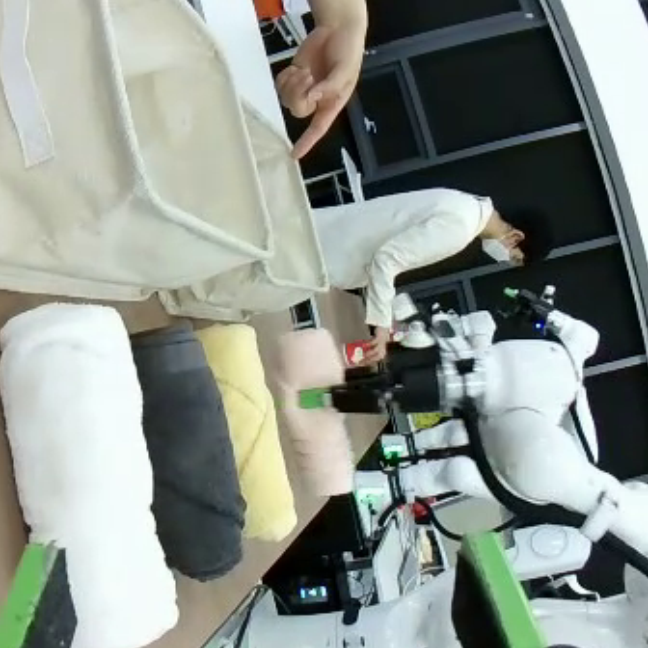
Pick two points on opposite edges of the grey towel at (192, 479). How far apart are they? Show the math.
True span ≈ 20.1 cm
Endpoints: (162, 331), (213, 576)
Span in the image = √((213 - 162)² + (576 - 331)²) = 250 px
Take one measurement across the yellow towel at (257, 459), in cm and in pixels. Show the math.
True span ≈ 21.9 cm
Endpoints: (225, 326), (276, 538)
Span in the image = √((276 - 225)² + (538 - 326)²) = 218 px
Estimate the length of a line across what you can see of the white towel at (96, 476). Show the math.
True span ≈ 8.1 cm
Endpoints: (17, 490), (148, 467)
Span in the image = √((148 - 17)² + (490 - 467)²) = 133 px
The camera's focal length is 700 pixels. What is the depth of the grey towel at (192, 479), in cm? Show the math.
Depth = focal length · true span / span in the image = 700 · 20.1 / 250 = 56.3 cm
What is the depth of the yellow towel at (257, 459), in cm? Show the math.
Depth = focal length · true span / span in the image = 700 · 21.9 / 218 = 70.3 cm
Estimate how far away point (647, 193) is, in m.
3.42
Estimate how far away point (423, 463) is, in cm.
240.3
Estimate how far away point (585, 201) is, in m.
3.70
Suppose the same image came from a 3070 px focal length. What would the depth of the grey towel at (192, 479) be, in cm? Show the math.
Depth = focal length · true span / span in the image = 3070 · 20.1 / 250 = 246.8 cm
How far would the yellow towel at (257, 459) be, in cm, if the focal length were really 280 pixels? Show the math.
Depth = focal length · true span / span in the image = 280 · 21.9 / 218 = 28.1 cm
